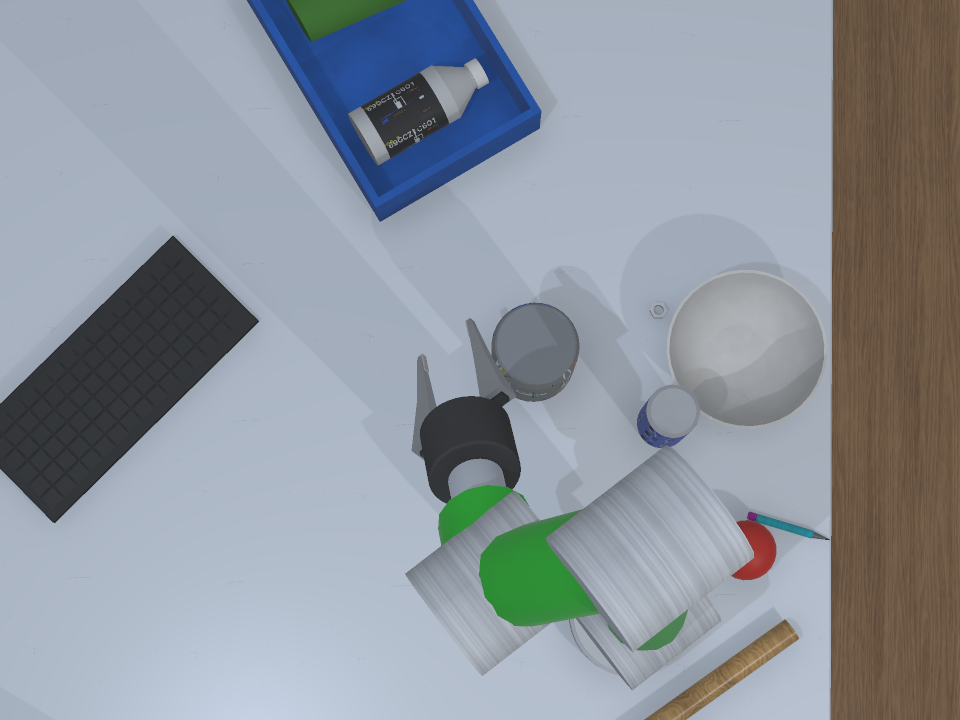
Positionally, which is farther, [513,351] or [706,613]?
[513,351]

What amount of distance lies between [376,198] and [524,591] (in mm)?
691

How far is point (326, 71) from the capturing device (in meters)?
2.11

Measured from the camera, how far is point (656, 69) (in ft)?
6.91

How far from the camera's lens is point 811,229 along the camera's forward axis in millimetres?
2084

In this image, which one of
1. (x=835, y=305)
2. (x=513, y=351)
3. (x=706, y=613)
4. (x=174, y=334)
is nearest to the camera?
(x=706, y=613)

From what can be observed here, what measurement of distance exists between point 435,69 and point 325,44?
0.14 metres

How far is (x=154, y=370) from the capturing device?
2.05 meters

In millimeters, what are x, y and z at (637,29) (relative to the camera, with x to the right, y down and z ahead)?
(171, -359, 2113)

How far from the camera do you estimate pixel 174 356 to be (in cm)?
205.3

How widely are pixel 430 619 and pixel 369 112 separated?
534 mm

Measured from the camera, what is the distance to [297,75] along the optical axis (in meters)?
2.03

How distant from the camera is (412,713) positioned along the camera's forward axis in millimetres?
2021

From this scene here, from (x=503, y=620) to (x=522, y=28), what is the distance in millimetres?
849

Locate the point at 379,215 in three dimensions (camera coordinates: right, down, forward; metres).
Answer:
(-0.106, -0.153, 2.056)

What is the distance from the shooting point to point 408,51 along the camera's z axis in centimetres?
210.8

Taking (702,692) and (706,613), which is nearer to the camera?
(706,613)
